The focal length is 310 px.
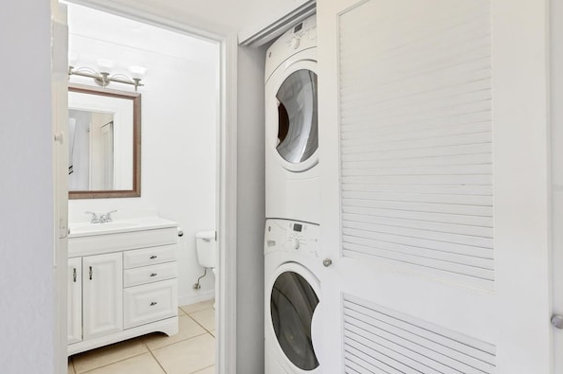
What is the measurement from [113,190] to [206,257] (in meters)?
1.05

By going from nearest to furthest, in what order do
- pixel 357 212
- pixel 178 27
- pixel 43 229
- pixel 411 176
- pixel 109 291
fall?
pixel 43 229, pixel 411 176, pixel 357 212, pixel 178 27, pixel 109 291

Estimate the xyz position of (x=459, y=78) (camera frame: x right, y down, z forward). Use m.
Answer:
(0.47, -0.29, 0.82)

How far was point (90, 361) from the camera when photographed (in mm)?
2150

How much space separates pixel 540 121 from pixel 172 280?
8.16 feet

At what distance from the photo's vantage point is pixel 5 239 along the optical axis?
254 mm

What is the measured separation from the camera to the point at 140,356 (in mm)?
2203

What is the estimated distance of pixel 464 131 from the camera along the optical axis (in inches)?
31.8

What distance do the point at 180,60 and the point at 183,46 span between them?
310 mm

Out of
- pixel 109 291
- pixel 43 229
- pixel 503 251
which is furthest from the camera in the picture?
pixel 109 291

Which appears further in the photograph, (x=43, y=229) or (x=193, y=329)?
(x=193, y=329)

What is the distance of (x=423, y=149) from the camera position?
0.91m

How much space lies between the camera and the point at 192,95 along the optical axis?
124 inches

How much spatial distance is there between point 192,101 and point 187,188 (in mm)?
886

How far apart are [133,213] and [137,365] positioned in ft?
4.13

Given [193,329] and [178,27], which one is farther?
[193,329]

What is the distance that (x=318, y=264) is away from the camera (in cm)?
133

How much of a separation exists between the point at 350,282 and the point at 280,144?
775 millimetres

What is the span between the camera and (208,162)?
3258mm

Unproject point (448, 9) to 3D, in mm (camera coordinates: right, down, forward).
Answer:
(454, -481, 835)

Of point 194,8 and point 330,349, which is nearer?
point 330,349

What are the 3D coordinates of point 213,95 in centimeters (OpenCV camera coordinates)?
(-71, -97, 325)

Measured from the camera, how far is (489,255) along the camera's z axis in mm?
760
